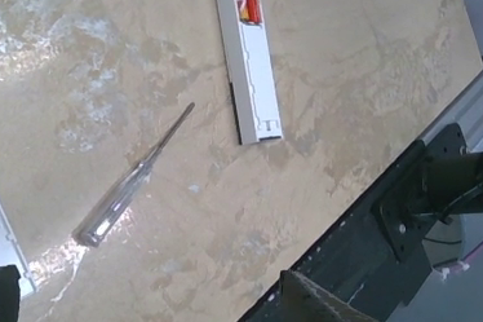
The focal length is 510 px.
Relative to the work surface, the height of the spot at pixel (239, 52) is 1.8 centimetres.
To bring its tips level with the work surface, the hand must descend 17.1 centimetres.
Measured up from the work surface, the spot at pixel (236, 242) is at 0.0 centimetres.
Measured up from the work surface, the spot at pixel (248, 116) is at 1.6 centimetres.
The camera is 29.9 centimetres above the work surface.
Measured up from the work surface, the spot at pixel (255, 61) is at 2.3 centimetres.
